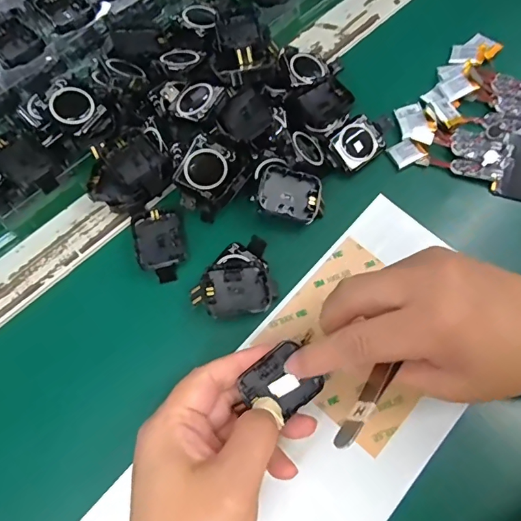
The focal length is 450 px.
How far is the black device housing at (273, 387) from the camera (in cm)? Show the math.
Edge pixels: (233, 410), (324, 378)
Real size ≈ 5.4 cm
Size in pixels = √((324 - 233)² + (410 - 378)²) = 96 px
Depth = focal length · real size / size in pixels = 450 · 5.4 / 96 = 25.3 cm
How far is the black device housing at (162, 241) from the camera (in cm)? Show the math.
Edge pixels: (161, 210), (161, 283)
Real size ≈ 4.9 cm
Size in pixels = 283 - 210 = 73 px
Depth = focal length · real size / size in pixels = 450 · 4.9 / 73 = 30.2 cm
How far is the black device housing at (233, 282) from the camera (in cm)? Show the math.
Edge pixels: (189, 292), (277, 292)
Real size ≈ 5.6 cm
Size in pixels = 277 - 189 = 88 px
Depth = focal length · real size / size in pixels = 450 · 5.6 / 88 = 28.6 cm
